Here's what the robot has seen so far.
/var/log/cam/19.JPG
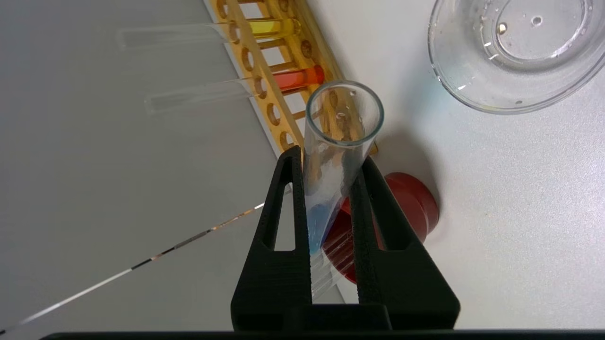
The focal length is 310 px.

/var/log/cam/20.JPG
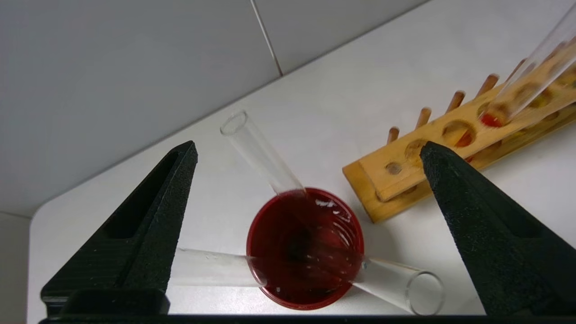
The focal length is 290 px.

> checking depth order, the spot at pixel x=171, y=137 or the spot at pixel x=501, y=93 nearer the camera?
spot at pixel x=501, y=93
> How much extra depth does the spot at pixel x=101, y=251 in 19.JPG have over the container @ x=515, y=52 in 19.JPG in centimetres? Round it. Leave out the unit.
18
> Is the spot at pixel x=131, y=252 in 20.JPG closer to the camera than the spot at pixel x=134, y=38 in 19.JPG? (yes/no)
yes
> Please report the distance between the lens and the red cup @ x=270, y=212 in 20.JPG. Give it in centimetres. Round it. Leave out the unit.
22
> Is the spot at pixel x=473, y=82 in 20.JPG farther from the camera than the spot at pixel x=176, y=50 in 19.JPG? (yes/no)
no
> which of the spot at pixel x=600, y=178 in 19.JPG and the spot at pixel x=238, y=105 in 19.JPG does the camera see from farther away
spot at pixel x=238, y=105 in 19.JPG
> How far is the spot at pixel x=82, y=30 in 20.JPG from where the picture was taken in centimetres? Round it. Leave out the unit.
24
